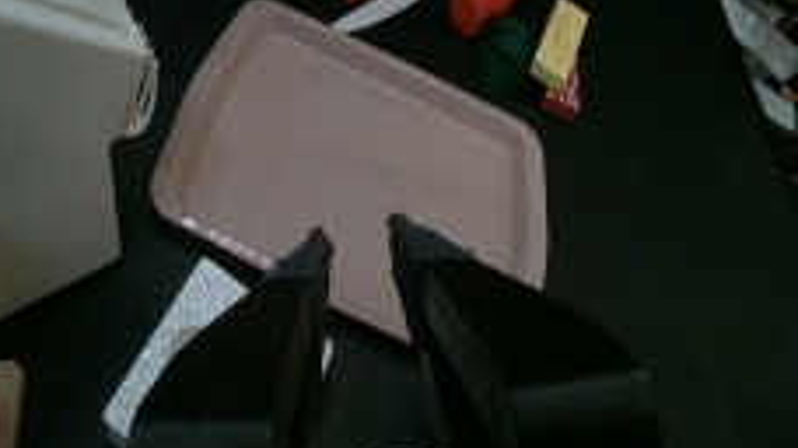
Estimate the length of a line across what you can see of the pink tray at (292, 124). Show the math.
Real span ≈ 23.1 cm
Edge pixels: (186, 93), (543, 271)
Span in pixels = √((543 − 186)² + (271 − 93)²) = 399 px
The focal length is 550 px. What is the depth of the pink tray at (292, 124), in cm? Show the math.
Distance = focal length × real span / span in pixels = 550 × 23.1 / 399 = 31.8 cm
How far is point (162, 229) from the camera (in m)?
0.299
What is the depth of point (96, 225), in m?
0.259
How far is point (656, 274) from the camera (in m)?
0.361
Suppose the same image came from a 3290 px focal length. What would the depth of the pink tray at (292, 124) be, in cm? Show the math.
Distance = focal length × real span / span in pixels = 3290 × 23.1 / 399 = 190.5 cm
